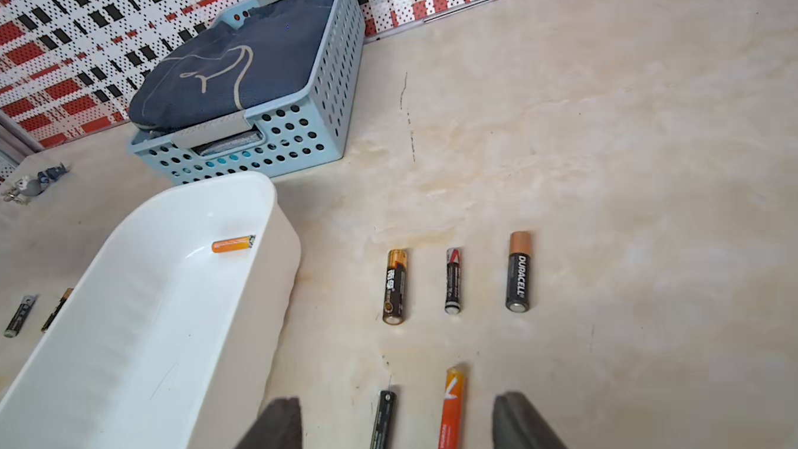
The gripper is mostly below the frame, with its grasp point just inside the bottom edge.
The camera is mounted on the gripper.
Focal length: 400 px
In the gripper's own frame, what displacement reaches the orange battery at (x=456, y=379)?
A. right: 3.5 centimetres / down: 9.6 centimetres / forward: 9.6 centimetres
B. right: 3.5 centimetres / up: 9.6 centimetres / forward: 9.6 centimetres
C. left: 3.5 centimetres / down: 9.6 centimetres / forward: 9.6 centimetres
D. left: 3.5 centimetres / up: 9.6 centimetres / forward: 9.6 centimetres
A. right: 3.5 centimetres / down: 9.6 centimetres / forward: 9.6 centimetres
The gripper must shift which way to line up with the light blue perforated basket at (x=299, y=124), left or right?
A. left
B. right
A. left
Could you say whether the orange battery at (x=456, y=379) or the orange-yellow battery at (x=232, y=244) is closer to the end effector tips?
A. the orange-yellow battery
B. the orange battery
B. the orange battery
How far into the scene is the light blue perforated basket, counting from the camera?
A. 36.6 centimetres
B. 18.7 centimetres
A. 36.6 centimetres
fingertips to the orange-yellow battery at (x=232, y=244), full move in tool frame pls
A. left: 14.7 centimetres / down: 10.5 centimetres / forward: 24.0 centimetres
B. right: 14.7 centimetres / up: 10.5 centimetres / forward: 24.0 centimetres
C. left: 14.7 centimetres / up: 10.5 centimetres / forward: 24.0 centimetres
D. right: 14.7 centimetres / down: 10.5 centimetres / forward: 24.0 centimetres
A. left: 14.7 centimetres / down: 10.5 centimetres / forward: 24.0 centimetres
